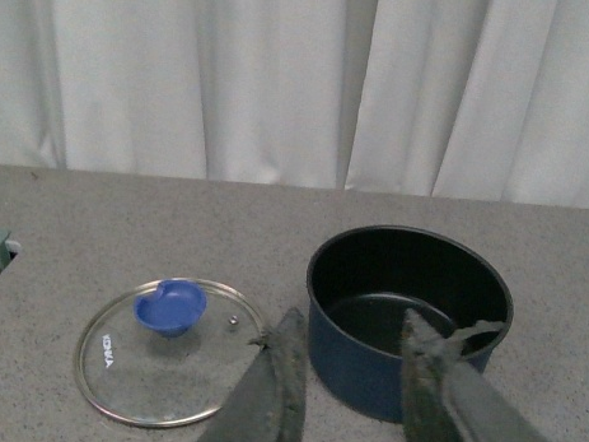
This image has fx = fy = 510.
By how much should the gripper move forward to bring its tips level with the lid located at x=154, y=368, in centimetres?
Approx. 24.4 cm.
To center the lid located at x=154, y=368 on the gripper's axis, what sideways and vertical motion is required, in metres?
Move 0.134 m to the left and 0.254 m down.
